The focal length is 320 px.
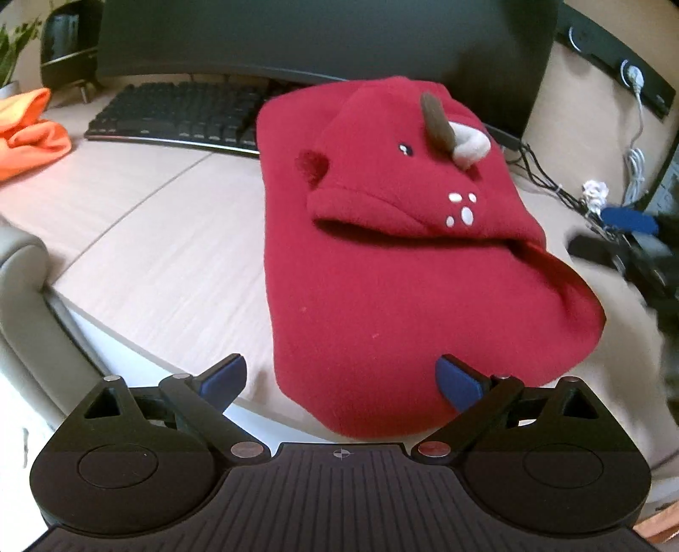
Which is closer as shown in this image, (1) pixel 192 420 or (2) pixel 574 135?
(1) pixel 192 420

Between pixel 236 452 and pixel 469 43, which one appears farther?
pixel 469 43

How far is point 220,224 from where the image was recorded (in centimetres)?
24.7

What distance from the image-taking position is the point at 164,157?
0.32m

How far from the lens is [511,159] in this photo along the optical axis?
20.19 inches

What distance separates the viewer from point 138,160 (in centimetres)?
31.1

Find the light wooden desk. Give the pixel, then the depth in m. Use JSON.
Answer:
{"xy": [161, 237], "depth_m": 0.228}

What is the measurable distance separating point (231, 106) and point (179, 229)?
0.23m

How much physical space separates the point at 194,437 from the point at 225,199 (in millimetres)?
242

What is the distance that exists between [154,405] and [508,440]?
101mm

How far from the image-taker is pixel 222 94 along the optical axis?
368 millimetres

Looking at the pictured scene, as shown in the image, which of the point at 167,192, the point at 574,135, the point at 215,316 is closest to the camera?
the point at 215,316

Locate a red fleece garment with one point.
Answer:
[374, 263]

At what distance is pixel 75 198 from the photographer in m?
0.25

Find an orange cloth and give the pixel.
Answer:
(30, 131)

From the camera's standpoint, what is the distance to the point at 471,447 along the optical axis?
6.6cm

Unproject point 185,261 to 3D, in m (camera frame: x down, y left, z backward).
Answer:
(-0.024, 0.108, -0.215)

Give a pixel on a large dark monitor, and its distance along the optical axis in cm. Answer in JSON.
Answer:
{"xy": [322, 33], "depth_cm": 31.5}

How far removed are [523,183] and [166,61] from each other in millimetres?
673

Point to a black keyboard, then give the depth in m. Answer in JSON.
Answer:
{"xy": [178, 114], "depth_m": 0.343}

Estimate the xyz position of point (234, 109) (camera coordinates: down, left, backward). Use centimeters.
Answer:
(-24.1, 12.9, -35.2)

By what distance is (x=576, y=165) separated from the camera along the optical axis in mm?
479
